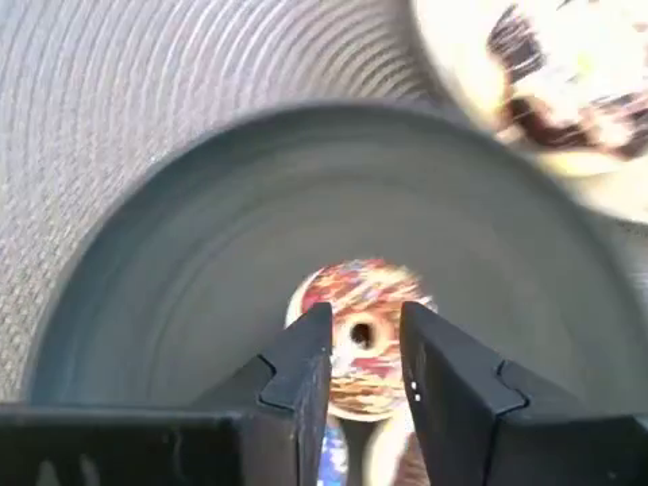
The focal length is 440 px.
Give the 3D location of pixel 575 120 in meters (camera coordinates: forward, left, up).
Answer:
(0.156, -0.090, 0.044)

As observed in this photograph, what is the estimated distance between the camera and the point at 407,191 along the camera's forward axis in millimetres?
162

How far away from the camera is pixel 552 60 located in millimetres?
160

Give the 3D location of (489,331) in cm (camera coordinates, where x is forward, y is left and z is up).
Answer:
(16.0, -6.1, -3.3)

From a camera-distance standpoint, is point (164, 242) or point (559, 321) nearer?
point (164, 242)

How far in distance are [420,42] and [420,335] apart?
15.1cm

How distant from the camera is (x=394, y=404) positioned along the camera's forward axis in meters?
0.128

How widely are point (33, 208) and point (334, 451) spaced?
0.426 ft

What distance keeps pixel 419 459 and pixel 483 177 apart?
100 mm

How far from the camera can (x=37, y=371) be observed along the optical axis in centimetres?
11.6

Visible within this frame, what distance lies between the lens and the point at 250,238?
0.489 ft

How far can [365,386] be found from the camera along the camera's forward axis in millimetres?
128

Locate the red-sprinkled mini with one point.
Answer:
[359,294]

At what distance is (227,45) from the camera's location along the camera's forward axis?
6.95 inches

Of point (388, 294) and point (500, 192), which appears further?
point (500, 192)

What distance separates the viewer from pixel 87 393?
0.124 metres

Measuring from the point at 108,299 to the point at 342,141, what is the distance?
0.091 metres

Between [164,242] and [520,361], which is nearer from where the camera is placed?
[164,242]
